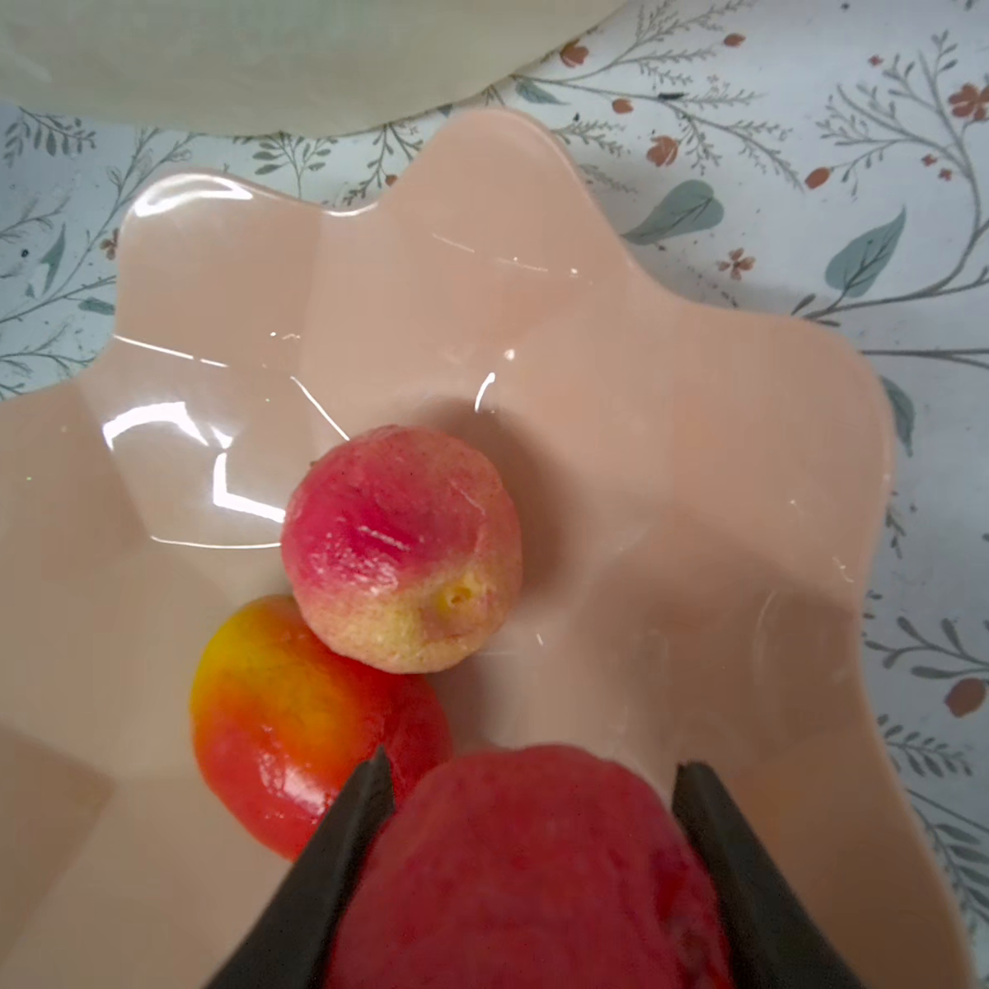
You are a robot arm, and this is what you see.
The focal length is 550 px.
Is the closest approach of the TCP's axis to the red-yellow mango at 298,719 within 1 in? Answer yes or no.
No
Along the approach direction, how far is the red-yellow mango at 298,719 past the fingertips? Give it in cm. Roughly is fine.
~3 cm
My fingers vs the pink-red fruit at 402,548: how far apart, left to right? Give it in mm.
Left: 31 mm
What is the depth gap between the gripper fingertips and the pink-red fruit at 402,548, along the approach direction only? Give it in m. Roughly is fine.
~0.04 m
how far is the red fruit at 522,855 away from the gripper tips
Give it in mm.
~33 mm
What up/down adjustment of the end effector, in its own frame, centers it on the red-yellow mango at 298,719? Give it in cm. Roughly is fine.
Down: 2 cm
